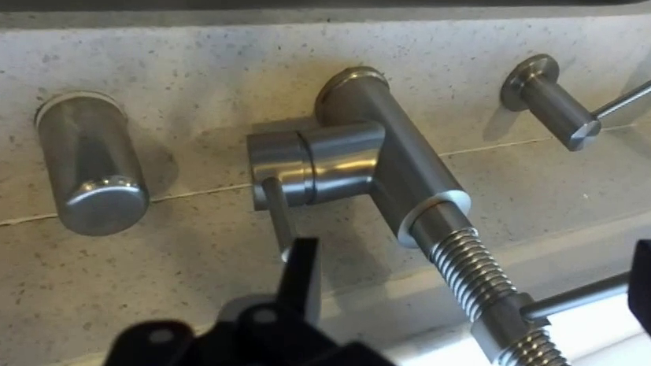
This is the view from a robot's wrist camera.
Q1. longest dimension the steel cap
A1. I make the steel cap about 7.7cm.

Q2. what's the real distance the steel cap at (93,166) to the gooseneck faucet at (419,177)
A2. My estimate is 16.7cm.

